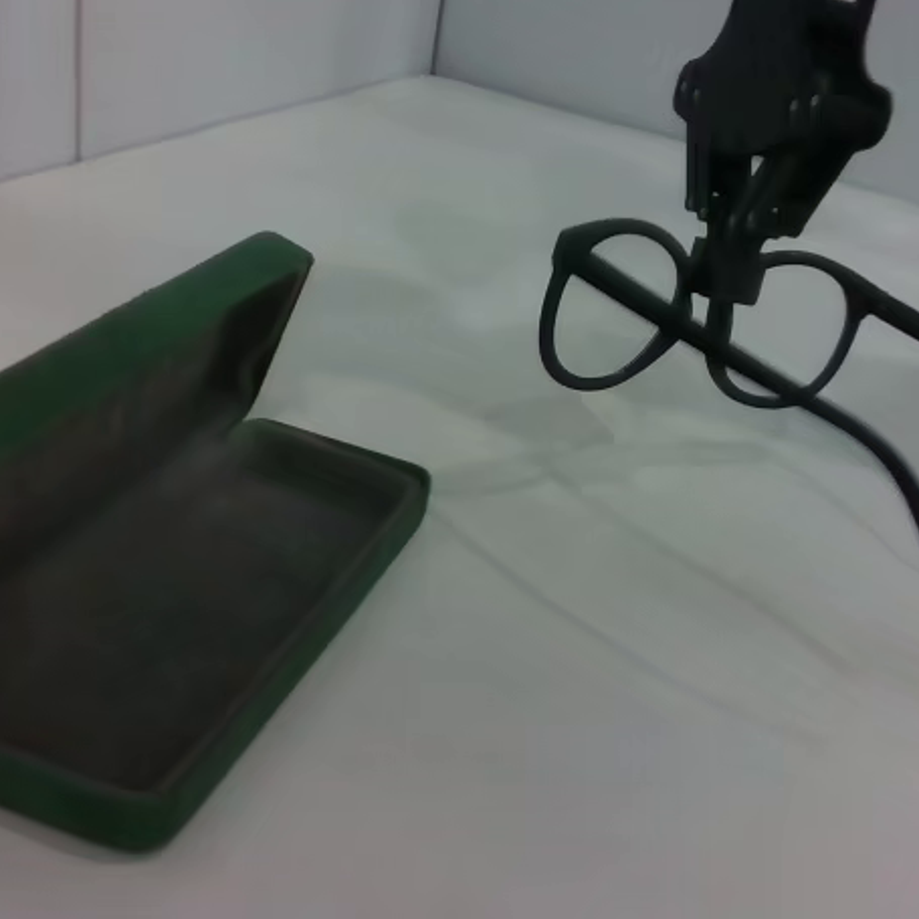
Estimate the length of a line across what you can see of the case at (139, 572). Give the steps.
Actual span ≈ 10.0 cm
Opposite edges: (22, 359), (240, 756)
Apparent span = sqrt((240 - 22)^2 + (756 - 359)^2) = 453 px
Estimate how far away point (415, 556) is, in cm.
36.6
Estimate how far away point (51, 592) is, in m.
0.301
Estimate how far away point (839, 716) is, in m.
0.332
